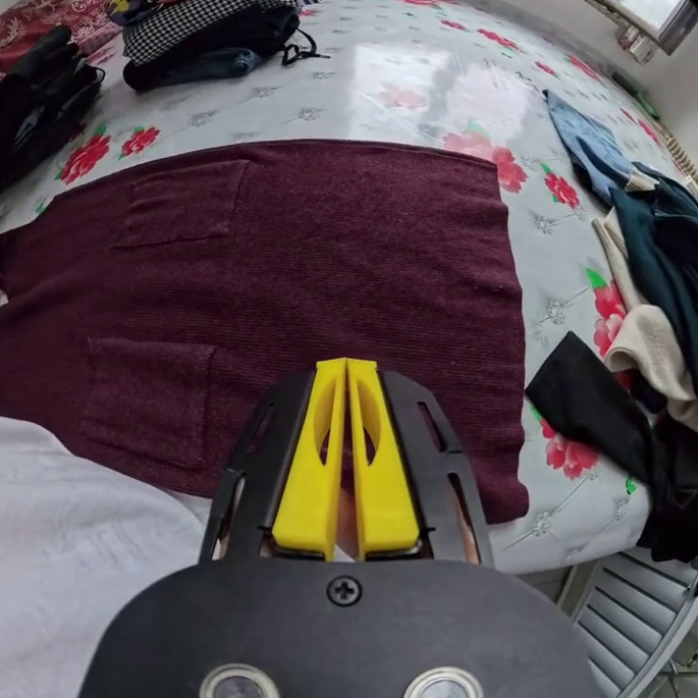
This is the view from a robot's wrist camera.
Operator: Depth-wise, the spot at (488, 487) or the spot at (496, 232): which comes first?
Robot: spot at (488, 487)
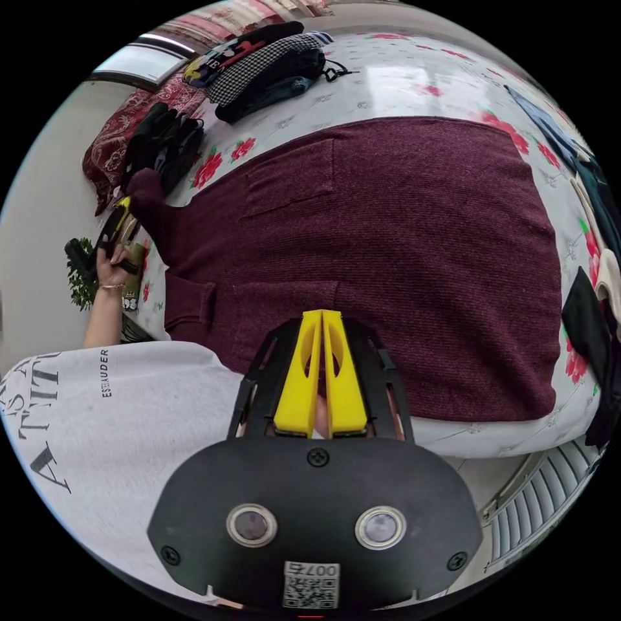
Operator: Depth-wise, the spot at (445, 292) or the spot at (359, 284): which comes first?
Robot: spot at (445, 292)
